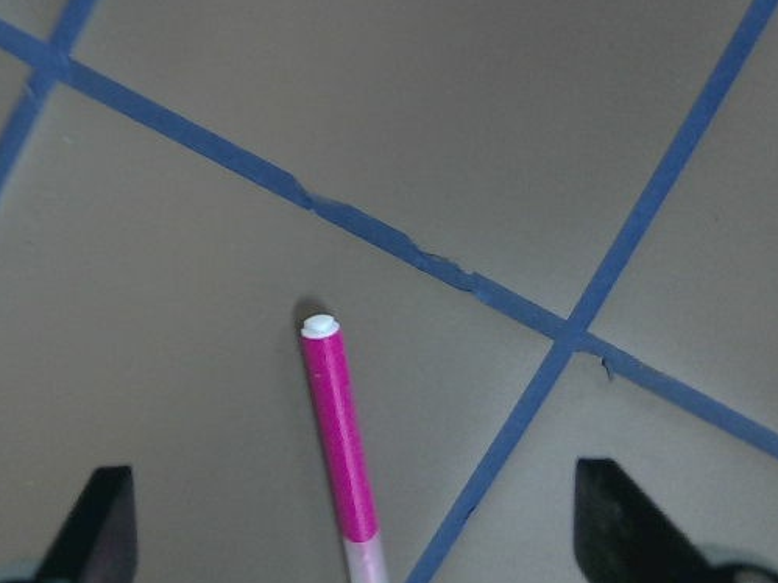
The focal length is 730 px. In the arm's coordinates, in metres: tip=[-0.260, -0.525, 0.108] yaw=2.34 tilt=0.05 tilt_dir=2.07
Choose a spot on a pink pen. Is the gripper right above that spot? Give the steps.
Pink pen: pixel (321, 334)
Where the gripper would land: (309, 319)
Offset right in the picture ≈ 0.004 m
Offset up in the picture ≈ -0.006 m
Picture right, in the arm's axes = (cos(yaw), sin(yaw)) = (cos(2.34), sin(2.34)) = (-0.696, 0.718)
Picture up, in the arm's axes = (-sin(yaw), cos(yaw)) = (-0.718, -0.696)
Move = offset right × picture right + offset up × picture up = 0.004 × (-0.696, 0.718) + (-0.006) × (-0.718, -0.696) = (0.002, 0.007) m
Target = tip + move = (-0.260, -0.525) + (0.002, 0.007) = (-0.258, -0.518) m
Distance to move = √(0.002² + 0.007²) = 0.007 m
Lined up (within 0.02 m)? 0.007 < 0.02, so yes
